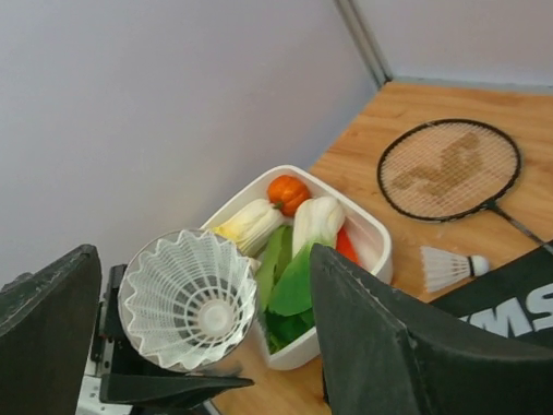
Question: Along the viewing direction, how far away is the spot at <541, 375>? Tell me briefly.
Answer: It's about 0.050 m away.

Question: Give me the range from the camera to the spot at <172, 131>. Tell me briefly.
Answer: Looks like 0.838 m.

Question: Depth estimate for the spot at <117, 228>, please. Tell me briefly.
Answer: Looks like 0.829 m.

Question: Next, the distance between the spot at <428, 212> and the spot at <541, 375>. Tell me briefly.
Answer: roughly 0.729 m

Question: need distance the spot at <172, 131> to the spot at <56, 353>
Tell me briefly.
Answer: approx 0.769 m

